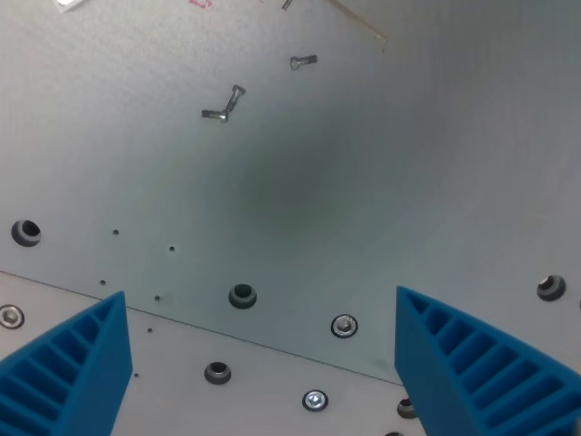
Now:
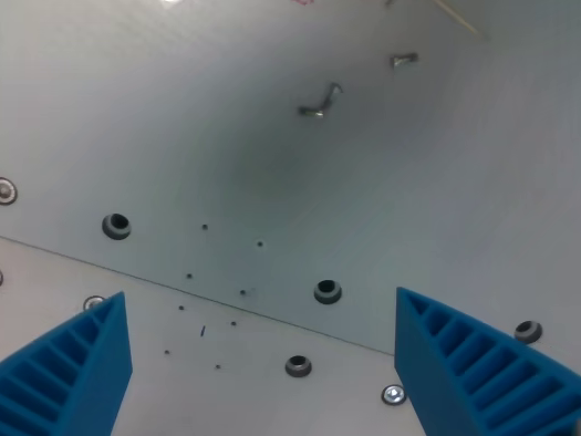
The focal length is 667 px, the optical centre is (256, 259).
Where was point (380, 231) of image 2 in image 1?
[290, 234]
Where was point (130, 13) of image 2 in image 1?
[26, 20]
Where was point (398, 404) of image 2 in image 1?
[320, 410]
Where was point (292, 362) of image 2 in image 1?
[212, 369]
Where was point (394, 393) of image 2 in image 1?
[315, 398]
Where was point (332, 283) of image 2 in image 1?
[248, 288]
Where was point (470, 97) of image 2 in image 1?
[369, 99]
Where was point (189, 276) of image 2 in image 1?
[103, 282]
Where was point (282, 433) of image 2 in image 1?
out of view
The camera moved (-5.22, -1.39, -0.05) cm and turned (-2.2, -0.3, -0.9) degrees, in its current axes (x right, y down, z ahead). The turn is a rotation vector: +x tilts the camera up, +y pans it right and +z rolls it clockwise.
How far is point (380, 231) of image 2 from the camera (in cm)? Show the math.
In image 1: (290, 234)
Lens distortion: small
With the camera's turn undone = (290, 234) rotated by (2.2, 0.3, 0.9) degrees = (294, 209)
Disparity in x = 294 − 380 = -86 px
Pixels from centre = 294 − 256 = 38 px
Depth = (focal length × move right − pixels from centre × move ahead) ÷ disparity = (667 × (-5.22) − 38 × (-0.05)) ÷ (-86) = (-3481.74 − (-1.9)) ÷ (-86) = -3479.84 ÷ (-86) = 40.5 cm
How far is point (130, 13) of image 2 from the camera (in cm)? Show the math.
In image 1: (26, 20)
Lens distortion: small
With the camera's turn undone = (26, 20) rotated by (2.2, 0.3, 0.9) degrees = (31, -12)
Disparity in x = 31 − 130 = -99 px
Pixels from centre = 31 − 256 = -225 px
Depth = (focal length × move right − pixels from centre × move ahead) ÷ disparity = (667 × (-5.22) − (-225) × (-0.05)) ÷ (-99) = (-3481.74 − 11.25) ÷ (-99) = -3492.99 ÷ (-99) = 35.3 cm
